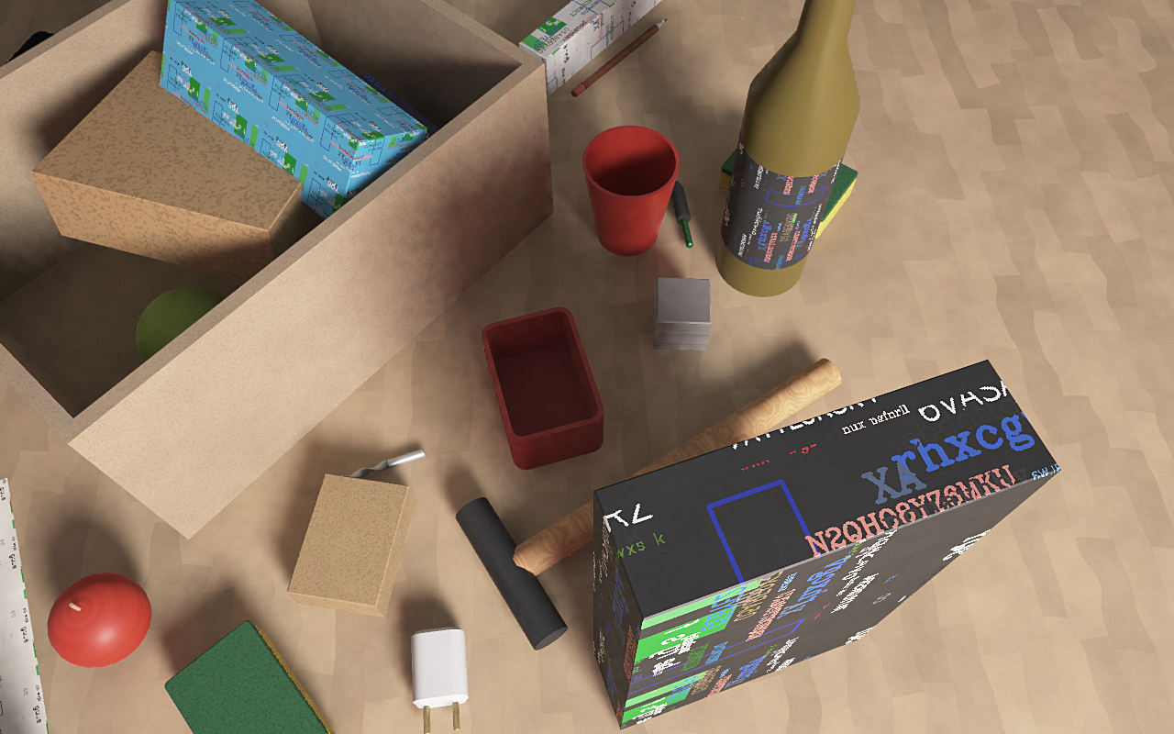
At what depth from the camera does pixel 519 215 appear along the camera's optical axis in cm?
74.6

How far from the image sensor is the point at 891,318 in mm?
734

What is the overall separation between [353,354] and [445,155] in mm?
169

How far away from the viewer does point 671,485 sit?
1.117 feet

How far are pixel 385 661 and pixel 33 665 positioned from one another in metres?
0.24

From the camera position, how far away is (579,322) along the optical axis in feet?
2.41

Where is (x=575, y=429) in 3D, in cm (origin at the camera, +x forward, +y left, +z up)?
(63.3, 0.8, -4.5)

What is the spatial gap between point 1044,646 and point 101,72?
32.27 inches

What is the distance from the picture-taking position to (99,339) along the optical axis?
72.6 cm

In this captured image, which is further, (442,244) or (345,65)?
(345,65)

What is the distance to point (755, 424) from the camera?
0.66m

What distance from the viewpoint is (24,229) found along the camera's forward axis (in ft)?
2.37

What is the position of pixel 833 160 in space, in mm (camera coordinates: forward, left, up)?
(610, -170, 143)

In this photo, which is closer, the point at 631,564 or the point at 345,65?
the point at 631,564

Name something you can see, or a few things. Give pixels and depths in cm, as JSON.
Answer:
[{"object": "pen", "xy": [616, 59], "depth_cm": 87.6}, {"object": "bin", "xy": [544, 387], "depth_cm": 70.1}]

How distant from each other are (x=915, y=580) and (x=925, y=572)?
0.46 inches

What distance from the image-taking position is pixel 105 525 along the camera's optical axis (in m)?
0.65

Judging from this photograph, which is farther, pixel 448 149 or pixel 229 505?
pixel 229 505
